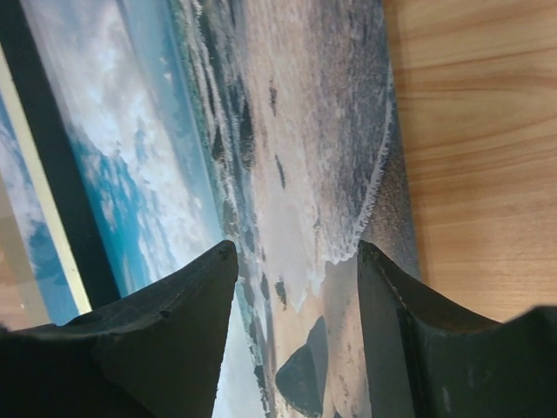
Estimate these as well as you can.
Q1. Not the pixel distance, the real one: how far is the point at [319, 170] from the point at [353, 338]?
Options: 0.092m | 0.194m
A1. 0.092m

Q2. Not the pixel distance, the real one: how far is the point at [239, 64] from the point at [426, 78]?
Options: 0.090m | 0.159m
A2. 0.090m

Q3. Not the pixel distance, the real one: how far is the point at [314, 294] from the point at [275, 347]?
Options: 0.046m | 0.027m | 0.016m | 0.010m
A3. 0.046m

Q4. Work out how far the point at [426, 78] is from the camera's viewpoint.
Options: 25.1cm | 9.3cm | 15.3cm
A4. 15.3cm

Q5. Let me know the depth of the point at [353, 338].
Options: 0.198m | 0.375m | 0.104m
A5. 0.198m

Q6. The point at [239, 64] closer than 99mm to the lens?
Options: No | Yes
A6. No

